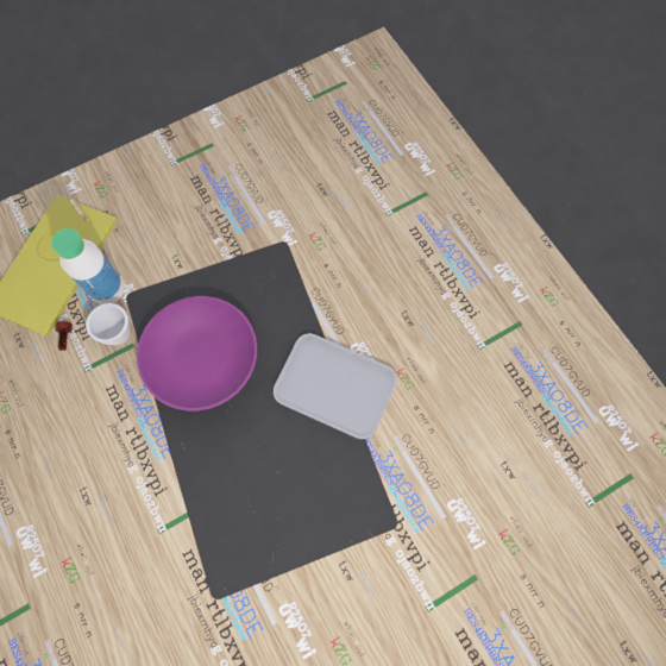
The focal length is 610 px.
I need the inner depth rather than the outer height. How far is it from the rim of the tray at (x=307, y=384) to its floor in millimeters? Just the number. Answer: 9
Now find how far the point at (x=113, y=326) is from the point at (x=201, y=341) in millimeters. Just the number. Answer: 110
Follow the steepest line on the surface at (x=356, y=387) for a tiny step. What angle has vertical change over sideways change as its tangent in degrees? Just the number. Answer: 0
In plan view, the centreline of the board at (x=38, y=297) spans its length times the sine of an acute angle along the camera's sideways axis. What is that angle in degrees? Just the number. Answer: 22
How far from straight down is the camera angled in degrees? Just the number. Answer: 20
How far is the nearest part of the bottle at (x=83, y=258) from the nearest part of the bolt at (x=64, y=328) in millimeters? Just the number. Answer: 37
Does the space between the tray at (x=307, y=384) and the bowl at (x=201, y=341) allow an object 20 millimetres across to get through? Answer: Yep
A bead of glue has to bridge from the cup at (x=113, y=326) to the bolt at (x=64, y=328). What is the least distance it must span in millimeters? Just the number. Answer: 33
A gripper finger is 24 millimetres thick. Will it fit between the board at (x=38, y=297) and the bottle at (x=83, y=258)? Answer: Nope
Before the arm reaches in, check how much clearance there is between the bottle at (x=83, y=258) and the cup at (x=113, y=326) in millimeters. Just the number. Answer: 17
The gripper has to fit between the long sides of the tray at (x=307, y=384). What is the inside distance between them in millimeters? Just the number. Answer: 86
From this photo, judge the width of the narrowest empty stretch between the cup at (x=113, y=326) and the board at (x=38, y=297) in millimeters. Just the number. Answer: 57
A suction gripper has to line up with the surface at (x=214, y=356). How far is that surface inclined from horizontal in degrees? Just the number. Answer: 0
